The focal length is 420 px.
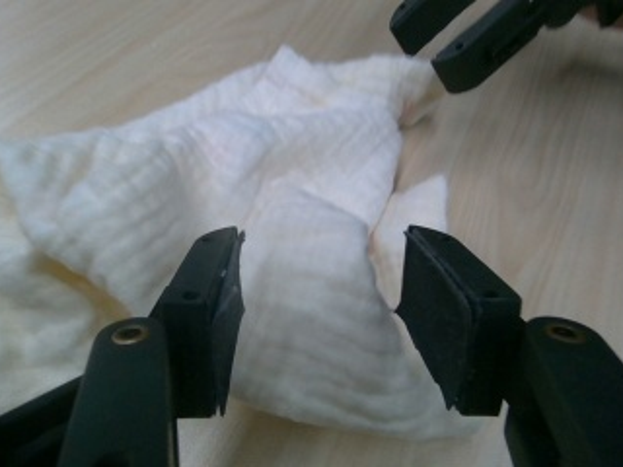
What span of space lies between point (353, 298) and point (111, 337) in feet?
0.23

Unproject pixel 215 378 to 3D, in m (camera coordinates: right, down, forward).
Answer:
(-0.017, 0.026, 0.074)

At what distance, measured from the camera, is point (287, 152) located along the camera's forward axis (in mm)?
171

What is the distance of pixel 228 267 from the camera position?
0.09 meters

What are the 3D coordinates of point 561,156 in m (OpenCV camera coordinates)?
(0.122, -0.038, 0.215)

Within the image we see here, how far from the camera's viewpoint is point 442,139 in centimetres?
21.1

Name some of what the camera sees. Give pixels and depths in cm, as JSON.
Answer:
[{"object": "crumpled white cloth", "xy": [259, 176], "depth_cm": 16.6}]

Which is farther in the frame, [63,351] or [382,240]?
[382,240]

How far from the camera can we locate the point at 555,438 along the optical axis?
2.24 inches

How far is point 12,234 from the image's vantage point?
11.7cm

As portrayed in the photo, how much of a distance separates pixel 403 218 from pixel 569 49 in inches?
7.37

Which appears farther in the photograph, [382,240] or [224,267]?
[382,240]

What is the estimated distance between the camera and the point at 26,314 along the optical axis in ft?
0.37

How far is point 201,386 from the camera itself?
7.3 cm

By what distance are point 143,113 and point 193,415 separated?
0.16m

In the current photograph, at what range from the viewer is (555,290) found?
0.566 ft

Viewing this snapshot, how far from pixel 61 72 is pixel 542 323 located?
229 mm

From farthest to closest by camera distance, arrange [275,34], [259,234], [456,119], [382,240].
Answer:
[275,34] → [456,119] → [382,240] → [259,234]
